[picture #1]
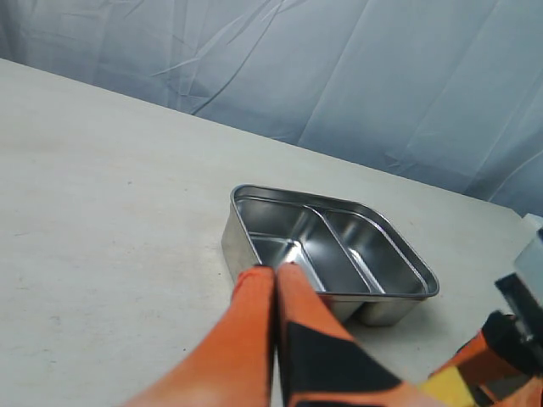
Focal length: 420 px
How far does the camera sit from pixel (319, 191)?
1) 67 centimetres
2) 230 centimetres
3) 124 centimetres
1)
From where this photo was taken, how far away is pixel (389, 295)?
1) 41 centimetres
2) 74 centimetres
1)
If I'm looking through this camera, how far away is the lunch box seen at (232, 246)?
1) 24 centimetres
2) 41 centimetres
2)
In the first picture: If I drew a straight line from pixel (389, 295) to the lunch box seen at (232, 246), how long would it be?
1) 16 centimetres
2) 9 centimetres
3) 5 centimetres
1)
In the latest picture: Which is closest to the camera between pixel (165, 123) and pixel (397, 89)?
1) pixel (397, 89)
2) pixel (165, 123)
2)
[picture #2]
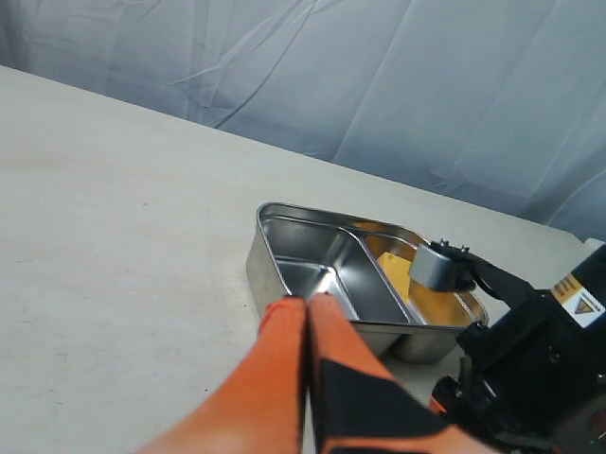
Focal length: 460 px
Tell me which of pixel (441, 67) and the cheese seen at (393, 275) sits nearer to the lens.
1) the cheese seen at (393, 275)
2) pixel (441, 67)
1)
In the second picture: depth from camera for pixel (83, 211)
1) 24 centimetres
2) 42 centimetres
2)
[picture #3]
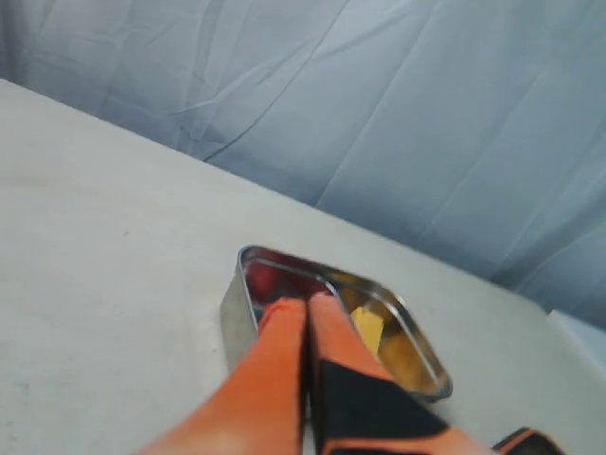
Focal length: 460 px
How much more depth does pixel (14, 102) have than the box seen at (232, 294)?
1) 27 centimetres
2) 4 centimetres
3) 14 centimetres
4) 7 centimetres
3)
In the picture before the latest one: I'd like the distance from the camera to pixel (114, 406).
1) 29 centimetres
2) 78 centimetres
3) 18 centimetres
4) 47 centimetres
1)
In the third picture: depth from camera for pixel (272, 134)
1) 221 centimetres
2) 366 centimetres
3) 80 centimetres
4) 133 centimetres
3)
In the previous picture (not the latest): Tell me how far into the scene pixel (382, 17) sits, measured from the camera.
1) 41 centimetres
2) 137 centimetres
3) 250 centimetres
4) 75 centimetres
4)
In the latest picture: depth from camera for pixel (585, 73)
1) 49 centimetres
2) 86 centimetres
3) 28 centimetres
2)
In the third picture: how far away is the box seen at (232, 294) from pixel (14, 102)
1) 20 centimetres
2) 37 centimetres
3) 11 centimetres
2)
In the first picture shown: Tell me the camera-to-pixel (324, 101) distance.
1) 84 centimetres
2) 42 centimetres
1)
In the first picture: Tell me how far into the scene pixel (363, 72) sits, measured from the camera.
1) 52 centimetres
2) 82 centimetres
2)
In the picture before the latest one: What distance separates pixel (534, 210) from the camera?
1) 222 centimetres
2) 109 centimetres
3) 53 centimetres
2)
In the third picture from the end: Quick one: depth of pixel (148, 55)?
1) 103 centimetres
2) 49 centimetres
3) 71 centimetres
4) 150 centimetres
3)
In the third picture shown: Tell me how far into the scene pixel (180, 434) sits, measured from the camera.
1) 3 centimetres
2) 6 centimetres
2)
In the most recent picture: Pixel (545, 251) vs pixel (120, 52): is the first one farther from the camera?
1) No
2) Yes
2)
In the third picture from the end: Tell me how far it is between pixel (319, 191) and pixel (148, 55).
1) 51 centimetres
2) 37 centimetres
2)
